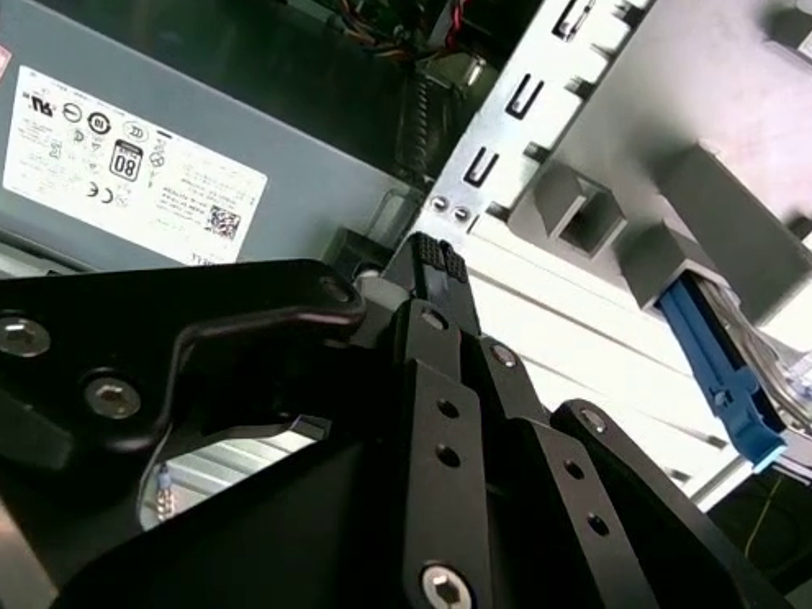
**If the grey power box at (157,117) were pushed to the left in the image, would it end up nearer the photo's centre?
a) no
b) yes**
a

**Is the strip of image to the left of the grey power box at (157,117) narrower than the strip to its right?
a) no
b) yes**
b

